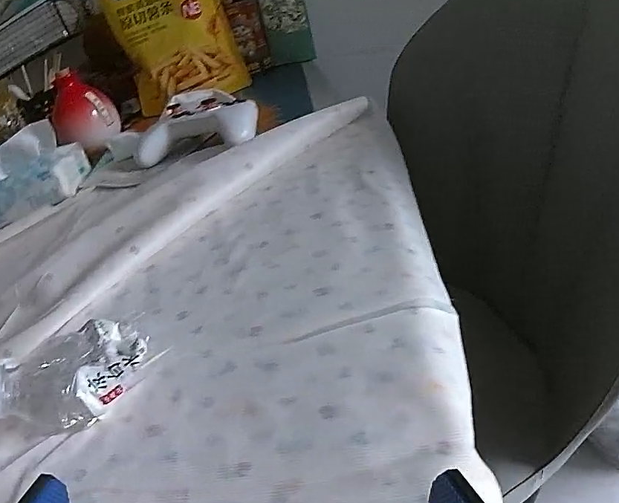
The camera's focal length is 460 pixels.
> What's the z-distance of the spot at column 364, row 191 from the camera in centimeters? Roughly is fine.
about 37cm
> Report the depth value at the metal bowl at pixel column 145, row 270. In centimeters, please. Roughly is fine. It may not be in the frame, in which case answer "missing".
missing
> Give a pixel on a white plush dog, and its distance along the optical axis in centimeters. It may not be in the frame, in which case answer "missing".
missing
